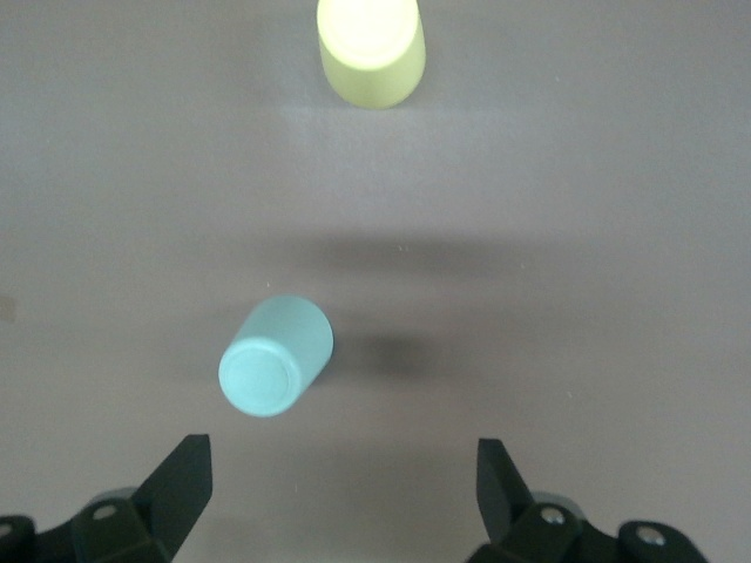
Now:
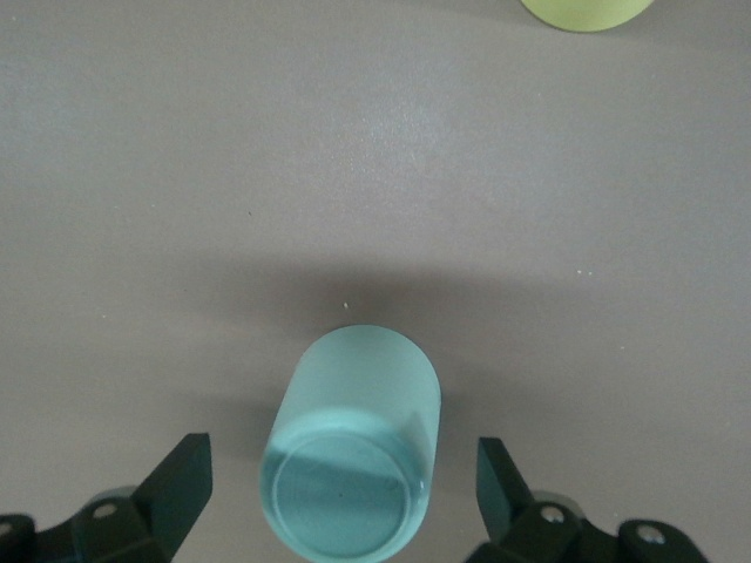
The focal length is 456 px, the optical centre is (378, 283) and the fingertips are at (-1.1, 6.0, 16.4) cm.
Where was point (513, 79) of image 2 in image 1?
[342, 139]
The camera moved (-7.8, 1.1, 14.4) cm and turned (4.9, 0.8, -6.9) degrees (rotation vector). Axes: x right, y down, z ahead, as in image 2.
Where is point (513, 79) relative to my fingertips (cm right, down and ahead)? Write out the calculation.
In image 1: (342, 139)
Lens distortion: small
Corrected for the turn = (342, 139) rotated by (-4.9, -0.8, 6.9) degrees = (351, 177)
Shift in x = 351 - 513 = -162 px
Pixels from centre = 351 - 378 = -27 px
Depth = (focal length × move right - pixels from centre × move ahead) / shift = (456 × (-7.8) - (-27) × 14.4) / (-162) = (-3556.8 - (-388.8)) / (-162) = -3168 / (-162) = 19.6 cm
Right of the camera ≈ 5.9 cm
Down from the camera ≈ -8.9 cm
Offset = (right, down, depth) - fingertips = (5.9, -8.9, 19.6) - (-1.1, 6.0, 16.4) = (7.0, -14.9, 3.2) cm
Between the fingers? no
